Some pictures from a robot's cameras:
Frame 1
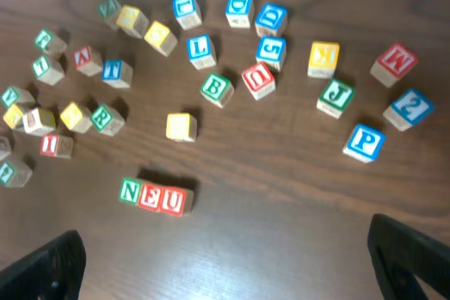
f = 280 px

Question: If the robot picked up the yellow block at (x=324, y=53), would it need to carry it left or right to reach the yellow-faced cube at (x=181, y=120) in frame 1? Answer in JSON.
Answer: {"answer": "left"}

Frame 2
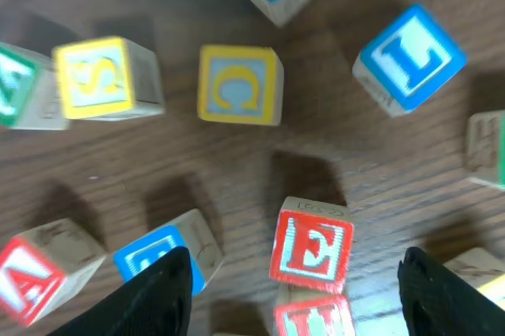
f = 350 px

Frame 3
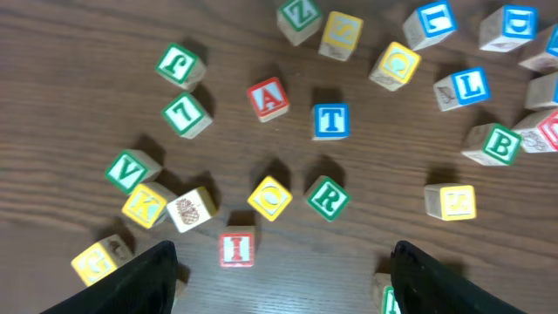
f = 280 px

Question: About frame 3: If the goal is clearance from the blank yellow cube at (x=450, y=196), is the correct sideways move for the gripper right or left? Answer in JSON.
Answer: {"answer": "left"}

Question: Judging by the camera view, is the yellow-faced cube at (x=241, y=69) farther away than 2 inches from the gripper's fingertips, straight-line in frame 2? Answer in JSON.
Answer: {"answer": true}

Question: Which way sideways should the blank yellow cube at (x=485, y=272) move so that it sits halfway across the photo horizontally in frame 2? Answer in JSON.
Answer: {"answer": "left"}

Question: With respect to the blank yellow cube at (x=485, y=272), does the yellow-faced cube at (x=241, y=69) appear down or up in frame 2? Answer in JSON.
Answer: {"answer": "up"}

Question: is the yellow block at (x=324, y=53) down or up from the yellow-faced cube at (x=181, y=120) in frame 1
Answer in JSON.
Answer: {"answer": "up"}

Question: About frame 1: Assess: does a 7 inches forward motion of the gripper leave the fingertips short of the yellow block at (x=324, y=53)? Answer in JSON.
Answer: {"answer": true}

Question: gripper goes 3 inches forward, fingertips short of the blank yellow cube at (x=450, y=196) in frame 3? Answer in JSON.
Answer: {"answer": true}

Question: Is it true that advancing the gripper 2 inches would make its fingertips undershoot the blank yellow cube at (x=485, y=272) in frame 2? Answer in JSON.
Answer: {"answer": false}

